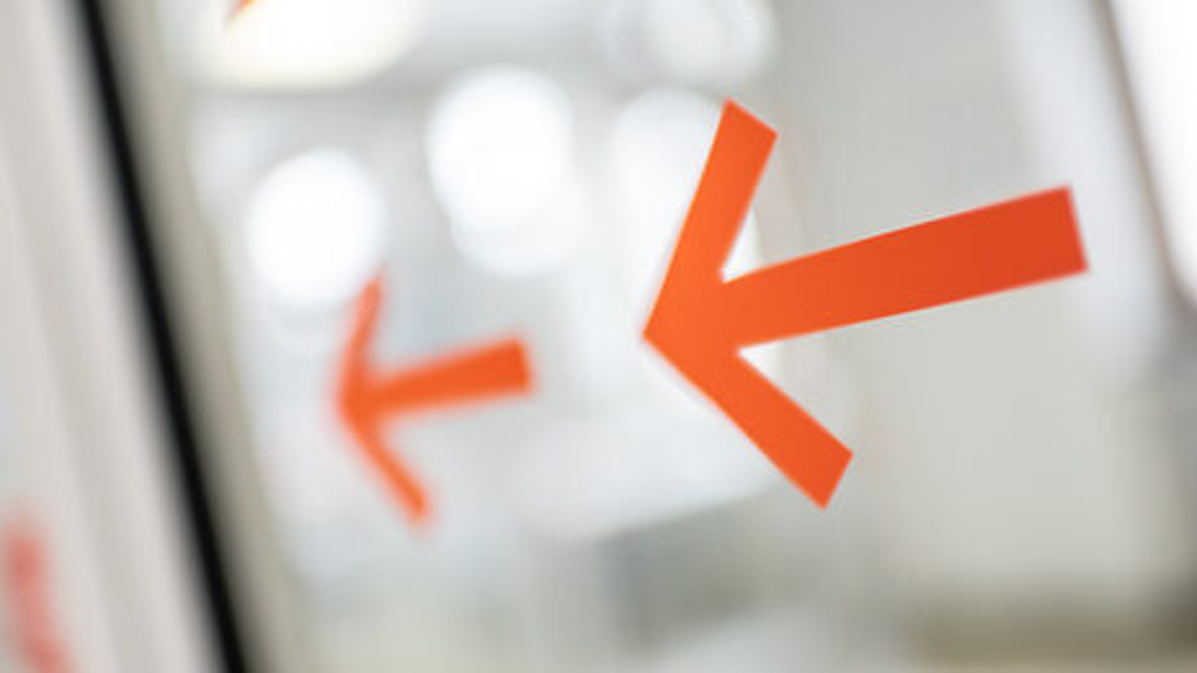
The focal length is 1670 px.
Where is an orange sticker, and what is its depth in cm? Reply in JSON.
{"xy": [826, 292], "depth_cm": 34.6}
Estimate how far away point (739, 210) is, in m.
0.371
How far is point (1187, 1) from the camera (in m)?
0.351
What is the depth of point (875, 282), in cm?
33.7
